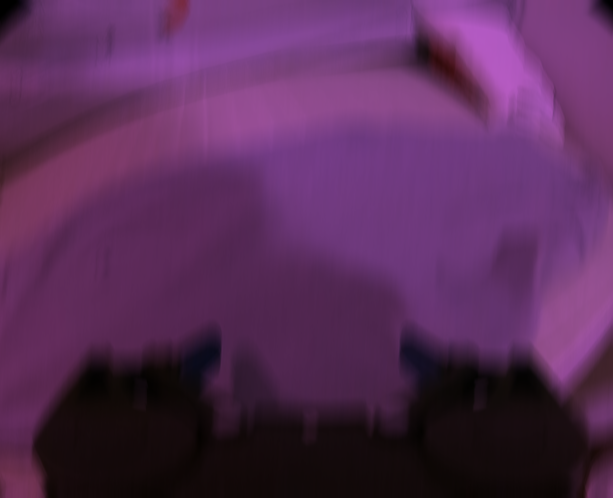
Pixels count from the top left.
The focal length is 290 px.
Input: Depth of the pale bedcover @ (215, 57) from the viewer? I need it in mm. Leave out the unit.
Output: 378
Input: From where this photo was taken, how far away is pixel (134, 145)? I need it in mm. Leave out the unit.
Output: 317
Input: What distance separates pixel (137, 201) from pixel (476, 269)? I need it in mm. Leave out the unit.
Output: 304
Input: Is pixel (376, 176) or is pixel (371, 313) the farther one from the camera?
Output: pixel (376, 176)
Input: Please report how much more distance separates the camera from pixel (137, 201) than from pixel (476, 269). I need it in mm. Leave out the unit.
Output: 43
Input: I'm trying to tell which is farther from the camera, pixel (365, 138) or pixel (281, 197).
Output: pixel (365, 138)
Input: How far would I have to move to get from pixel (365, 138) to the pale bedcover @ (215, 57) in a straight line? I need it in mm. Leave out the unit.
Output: 333
